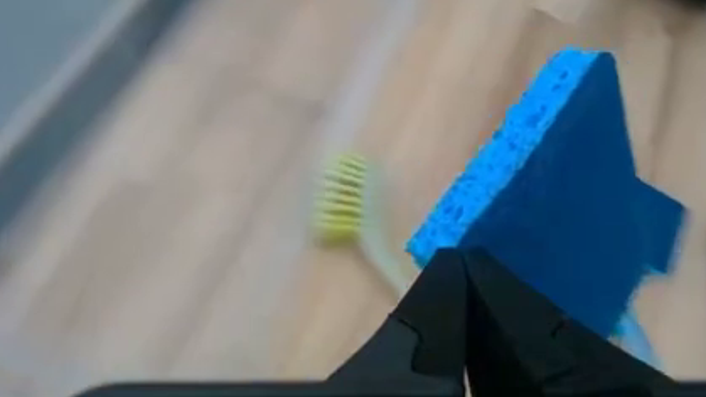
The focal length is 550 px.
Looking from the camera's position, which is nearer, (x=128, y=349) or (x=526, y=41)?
(x=128, y=349)

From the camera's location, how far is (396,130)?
41.4 centimetres

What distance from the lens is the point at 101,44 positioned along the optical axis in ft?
1.307

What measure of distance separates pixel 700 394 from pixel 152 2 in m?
0.450

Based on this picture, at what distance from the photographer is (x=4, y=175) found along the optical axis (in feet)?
1.188

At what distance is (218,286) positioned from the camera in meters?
0.357

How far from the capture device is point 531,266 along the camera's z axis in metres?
0.123

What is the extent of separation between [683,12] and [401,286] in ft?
1.318

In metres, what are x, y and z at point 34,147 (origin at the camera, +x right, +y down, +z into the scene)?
(-0.201, -0.033, 0.370)

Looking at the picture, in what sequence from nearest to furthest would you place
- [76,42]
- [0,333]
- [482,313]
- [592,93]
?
[482,313] → [592,93] → [0,333] → [76,42]

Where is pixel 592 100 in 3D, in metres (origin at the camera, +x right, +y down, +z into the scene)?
(0.054, -0.022, 0.117)

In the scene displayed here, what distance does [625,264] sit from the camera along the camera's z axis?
153mm

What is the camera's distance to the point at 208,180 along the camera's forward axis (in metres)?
0.380

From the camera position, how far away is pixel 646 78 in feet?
1.526

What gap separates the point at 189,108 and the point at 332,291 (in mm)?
163

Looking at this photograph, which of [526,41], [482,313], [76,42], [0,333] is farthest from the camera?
[526,41]

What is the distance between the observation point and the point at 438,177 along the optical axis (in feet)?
1.327

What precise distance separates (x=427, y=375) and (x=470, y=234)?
0.050 metres

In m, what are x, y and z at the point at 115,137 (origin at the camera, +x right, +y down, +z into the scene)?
(-0.157, -0.041, 0.381)

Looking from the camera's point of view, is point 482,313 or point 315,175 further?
point 315,175

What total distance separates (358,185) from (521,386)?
30.1 cm

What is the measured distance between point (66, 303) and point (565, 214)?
314 mm

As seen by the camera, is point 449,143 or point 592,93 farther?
point 449,143
